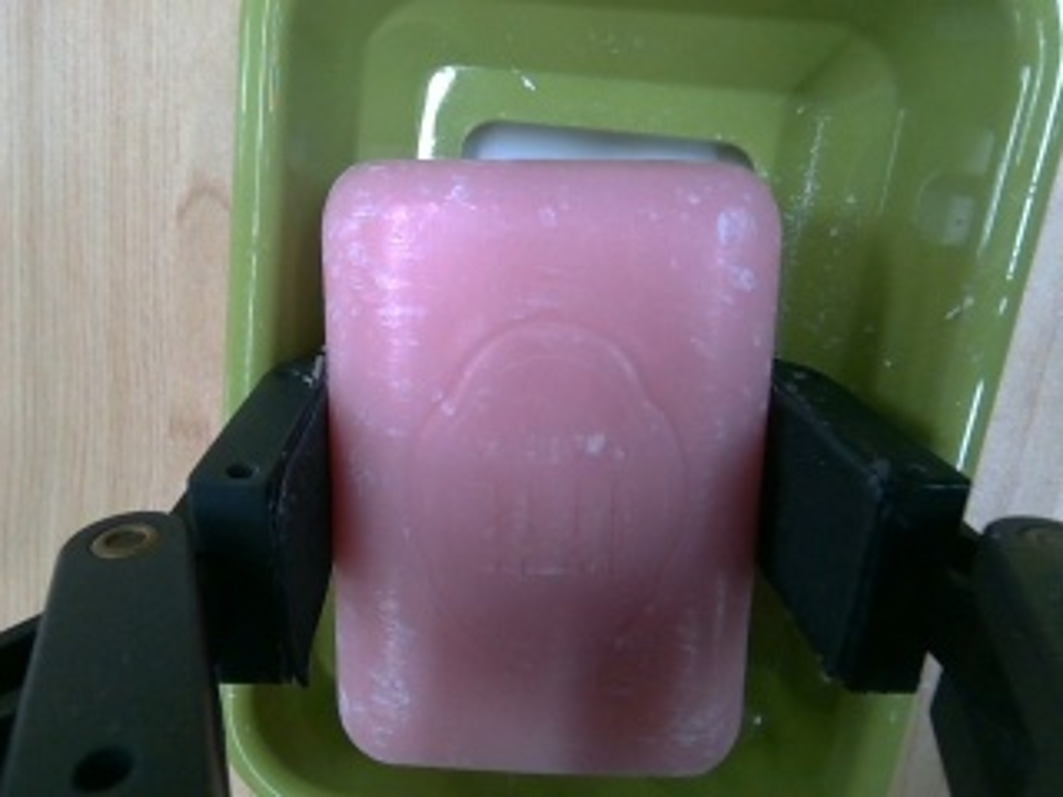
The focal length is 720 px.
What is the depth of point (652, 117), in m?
0.110
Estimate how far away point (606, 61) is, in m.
0.108
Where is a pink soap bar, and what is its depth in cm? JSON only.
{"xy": [549, 290], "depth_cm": 7.0}
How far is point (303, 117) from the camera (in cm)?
8.9
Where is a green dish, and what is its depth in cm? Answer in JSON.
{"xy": [888, 104], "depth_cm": 9.6}
